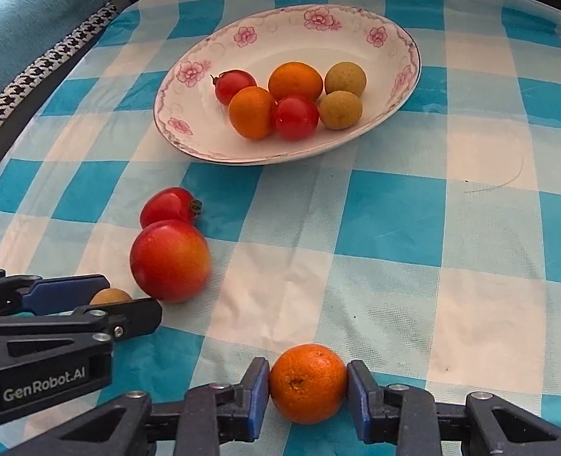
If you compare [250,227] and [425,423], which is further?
[250,227]

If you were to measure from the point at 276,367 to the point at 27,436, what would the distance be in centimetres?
18.5

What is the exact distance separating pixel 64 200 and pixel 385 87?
0.251 metres

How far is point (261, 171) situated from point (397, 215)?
8.9 centimetres

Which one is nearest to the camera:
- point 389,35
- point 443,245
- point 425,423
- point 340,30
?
point 425,423

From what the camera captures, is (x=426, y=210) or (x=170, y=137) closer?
(x=426, y=210)

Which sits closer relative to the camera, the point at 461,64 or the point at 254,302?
the point at 254,302

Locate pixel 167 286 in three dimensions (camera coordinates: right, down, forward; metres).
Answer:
(-0.055, 0.027, 0.180)

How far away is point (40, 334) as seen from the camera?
0.118 m

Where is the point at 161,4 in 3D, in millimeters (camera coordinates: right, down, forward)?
(-138, -260, 372)

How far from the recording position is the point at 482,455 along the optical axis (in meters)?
0.060

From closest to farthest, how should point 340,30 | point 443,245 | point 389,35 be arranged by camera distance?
point 443,245 < point 389,35 < point 340,30

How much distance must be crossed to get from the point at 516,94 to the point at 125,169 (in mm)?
289

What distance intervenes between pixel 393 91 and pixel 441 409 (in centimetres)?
19.6

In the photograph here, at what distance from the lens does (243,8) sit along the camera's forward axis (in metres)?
0.355

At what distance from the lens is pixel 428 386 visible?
14.7 cm

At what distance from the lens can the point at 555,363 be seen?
0.133m

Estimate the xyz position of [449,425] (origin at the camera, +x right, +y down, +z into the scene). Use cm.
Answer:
(4.2, 4.9, 8.0)

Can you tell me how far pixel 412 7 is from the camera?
11.90 inches

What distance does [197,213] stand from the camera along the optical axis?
21.3 centimetres

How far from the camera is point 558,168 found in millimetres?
184

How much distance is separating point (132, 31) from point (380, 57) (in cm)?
30.0

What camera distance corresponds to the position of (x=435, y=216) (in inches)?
7.53
